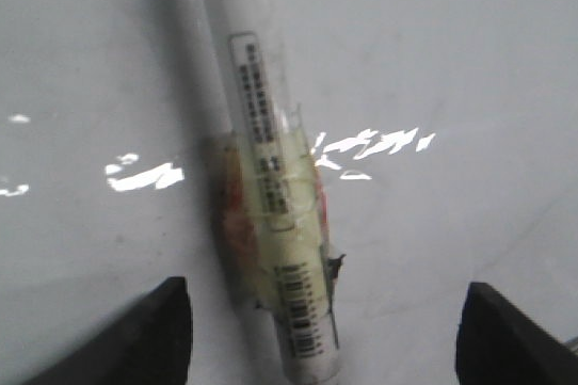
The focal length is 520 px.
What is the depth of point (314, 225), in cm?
12.2
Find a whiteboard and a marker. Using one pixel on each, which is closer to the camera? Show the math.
Whiteboard: at (480, 81), depth ≈ 19.1 cm
Marker: at (278, 194), depth ≈ 11.7 cm
Comparison: 11.7 < 19.1
Closer to the camera: marker
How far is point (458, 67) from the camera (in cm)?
18.3
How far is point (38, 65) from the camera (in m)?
0.112
